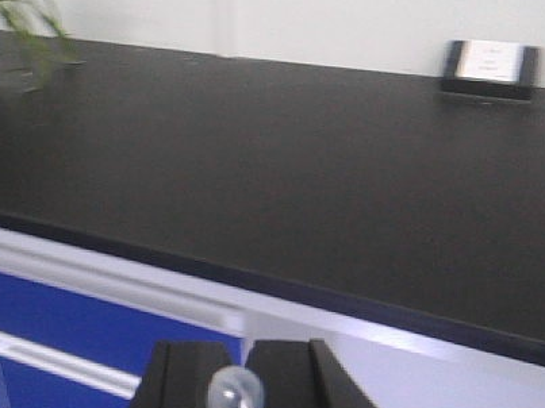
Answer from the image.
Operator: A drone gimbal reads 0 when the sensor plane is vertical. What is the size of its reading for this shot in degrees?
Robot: 27 degrees
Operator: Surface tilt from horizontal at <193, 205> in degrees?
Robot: 0 degrees
